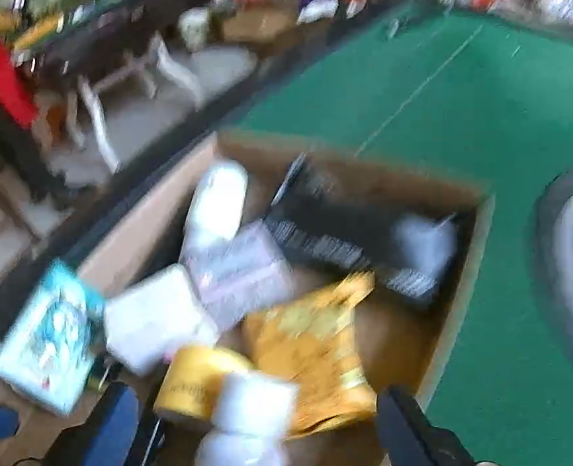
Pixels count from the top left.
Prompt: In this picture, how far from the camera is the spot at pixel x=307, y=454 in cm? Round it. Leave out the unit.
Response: 16

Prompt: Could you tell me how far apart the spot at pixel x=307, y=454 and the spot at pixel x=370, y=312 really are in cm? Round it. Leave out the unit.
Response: 8

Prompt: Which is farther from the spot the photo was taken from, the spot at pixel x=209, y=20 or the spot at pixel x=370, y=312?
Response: spot at pixel x=209, y=20

